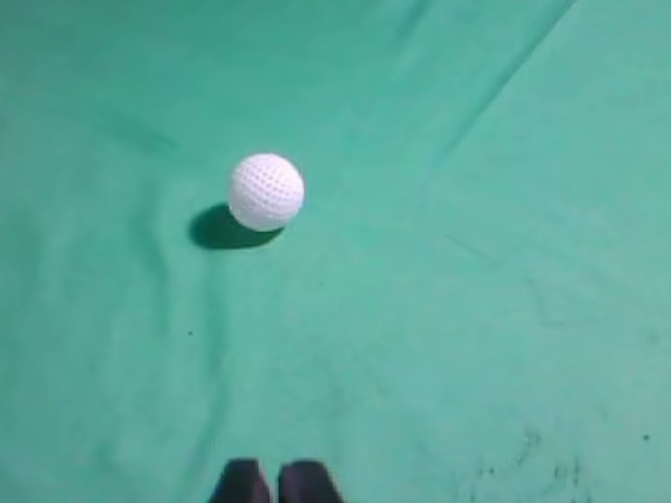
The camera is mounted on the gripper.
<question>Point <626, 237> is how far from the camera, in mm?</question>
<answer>Point <626, 237> sits 451 millimeters from the camera.</answer>
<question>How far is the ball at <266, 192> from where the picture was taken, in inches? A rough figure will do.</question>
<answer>In camera coordinates, the ball at <266, 192> has a depth of 18 inches.</answer>
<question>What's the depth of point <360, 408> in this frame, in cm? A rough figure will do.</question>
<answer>Point <360, 408> lies at roughly 39 centimeters from the camera.</answer>
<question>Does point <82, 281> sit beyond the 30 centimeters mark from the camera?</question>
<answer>Yes</answer>
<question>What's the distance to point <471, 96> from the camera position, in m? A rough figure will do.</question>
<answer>Point <471, 96> sits 0.55 meters from the camera.</answer>
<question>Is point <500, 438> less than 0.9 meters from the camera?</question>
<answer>Yes</answer>
